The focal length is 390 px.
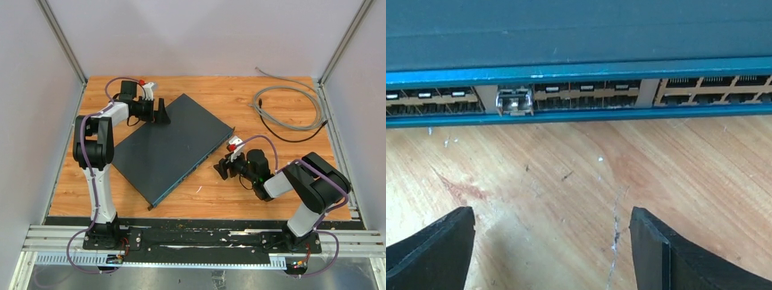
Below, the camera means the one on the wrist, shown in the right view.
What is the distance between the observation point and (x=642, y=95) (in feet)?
0.545

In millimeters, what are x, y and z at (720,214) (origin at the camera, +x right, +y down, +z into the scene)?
(60, 30, 164)

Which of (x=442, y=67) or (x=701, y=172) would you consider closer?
(x=442, y=67)

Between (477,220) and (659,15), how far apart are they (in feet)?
0.370

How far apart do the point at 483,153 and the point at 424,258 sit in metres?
0.084

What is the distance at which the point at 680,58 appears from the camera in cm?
14.5

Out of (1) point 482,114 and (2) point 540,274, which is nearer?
(2) point 540,274

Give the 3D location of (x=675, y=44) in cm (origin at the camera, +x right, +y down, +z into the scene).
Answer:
(3.6, -3.7, 14.7)

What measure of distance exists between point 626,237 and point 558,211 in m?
0.031

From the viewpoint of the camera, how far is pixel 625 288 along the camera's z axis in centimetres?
15.2

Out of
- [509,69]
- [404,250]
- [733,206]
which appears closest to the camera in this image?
[404,250]

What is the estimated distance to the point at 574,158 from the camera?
17.5 cm

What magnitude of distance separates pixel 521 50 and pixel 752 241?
12.1 centimetres

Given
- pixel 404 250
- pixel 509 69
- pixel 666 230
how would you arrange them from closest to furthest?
pixel 404 250
pixel 666 230
pixel 509 69

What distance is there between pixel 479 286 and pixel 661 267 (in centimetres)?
8.6

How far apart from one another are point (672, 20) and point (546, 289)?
11.7 cm

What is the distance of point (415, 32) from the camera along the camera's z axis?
5.97 inches

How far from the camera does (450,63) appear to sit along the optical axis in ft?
0.477

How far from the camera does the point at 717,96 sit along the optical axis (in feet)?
0.561

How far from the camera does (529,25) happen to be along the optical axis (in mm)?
152

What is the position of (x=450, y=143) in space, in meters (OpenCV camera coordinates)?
(-0.061, -0.001, 0.179)

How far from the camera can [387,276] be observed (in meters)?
0.079
